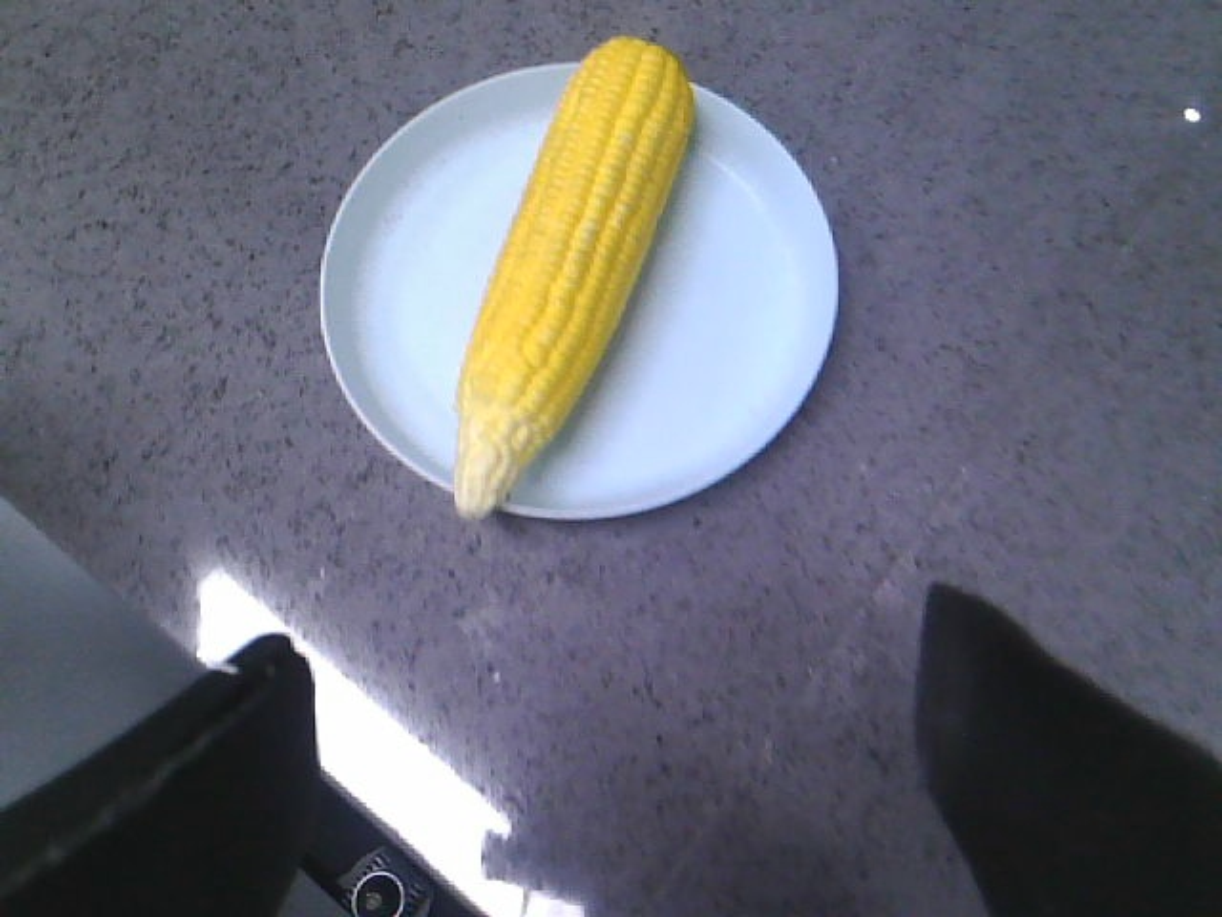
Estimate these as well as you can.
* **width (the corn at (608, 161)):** 44 mm
